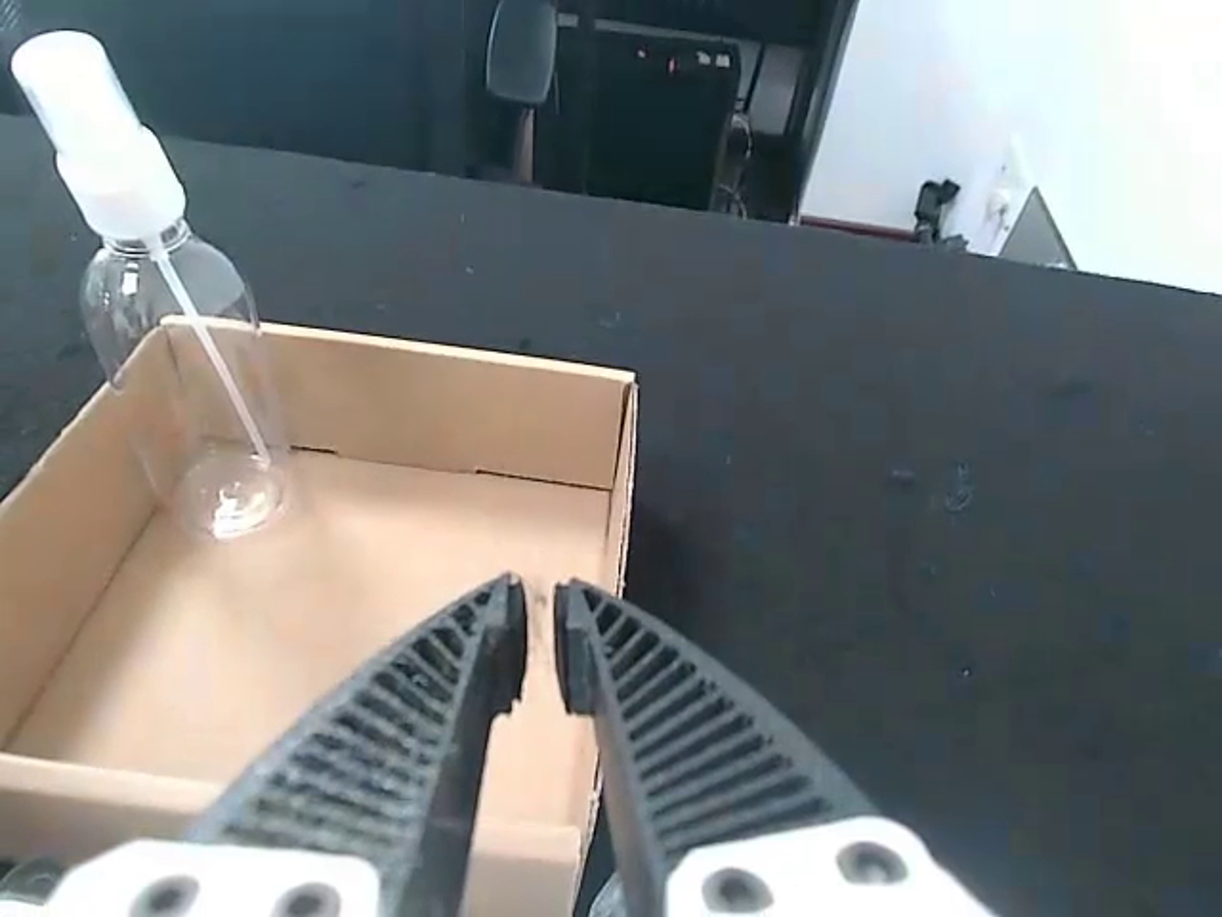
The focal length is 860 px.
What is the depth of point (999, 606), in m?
0.281
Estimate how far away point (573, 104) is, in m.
1.411
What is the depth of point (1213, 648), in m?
0.276
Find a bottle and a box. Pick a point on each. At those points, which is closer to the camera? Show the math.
Bottle: at (159, 285), depth ~ 21.6 cm
Box: at (163, 650), depth ~ 24.9 cm
Comparison: 21.6 < 24.9
Closer: bottle
